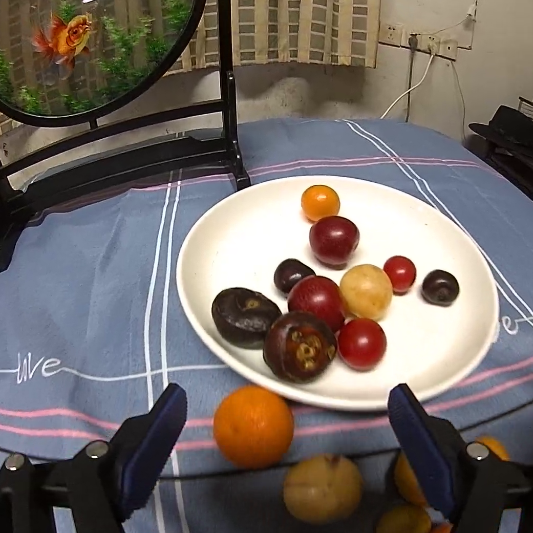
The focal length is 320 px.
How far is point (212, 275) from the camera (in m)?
0.24
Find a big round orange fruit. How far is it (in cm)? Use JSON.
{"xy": [253, 425], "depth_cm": 14.7}
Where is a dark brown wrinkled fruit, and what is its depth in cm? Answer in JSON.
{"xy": [299, 345], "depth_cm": 17.3}
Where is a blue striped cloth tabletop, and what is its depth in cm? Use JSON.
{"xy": [46, 296], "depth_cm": 24.3}
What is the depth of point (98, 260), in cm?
27.0
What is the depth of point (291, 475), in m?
0.14
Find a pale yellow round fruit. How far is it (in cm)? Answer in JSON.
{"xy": [366, 292], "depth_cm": 20.5}
